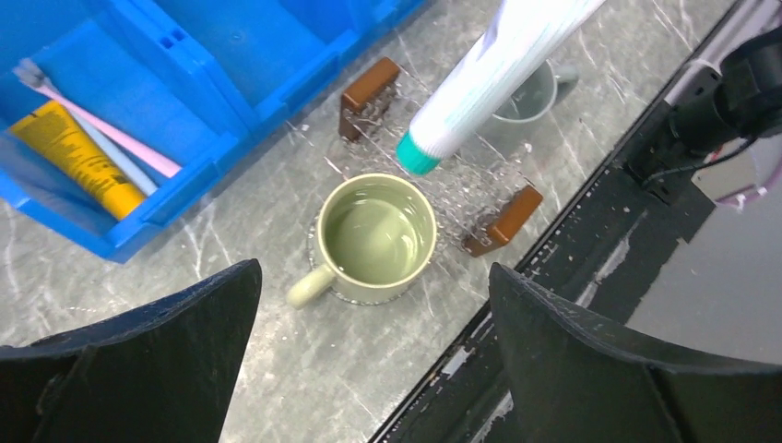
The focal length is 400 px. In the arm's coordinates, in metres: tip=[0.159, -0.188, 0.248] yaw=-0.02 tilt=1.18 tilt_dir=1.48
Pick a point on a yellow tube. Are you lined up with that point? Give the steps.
Yellow tube: pixel (47, 129)
Going straight down, the gripper lands at: (342, 312)
Error right in the image ≈ -0.272 m
Error up in the image ≈ 0.154 m
Image right, in the arm's axes = (cos(yaw), sin(yaw)) = (cos(-0.02), sin(-0.02)) = (1.000, -0.020)
Image up, in the arm's axes = (-sin(yaw), cos(yaw)) = (0.020, 1.000)
Move = error right × image right + error up × image up = -0.272 × (1.000, -0.020) + 0.154 × (0.020, 1.000) = (-0.269, 0.159) m
Target = tip + move = (0.159, -0.188) + (-0.269, 0.159) = (-0.110, -0.029) m
Distance to move = √((-0.269)² + 0.159²) = 0.312 m
Lined up (within 0.02 m)? 0.312 ≥ 0.02, so no
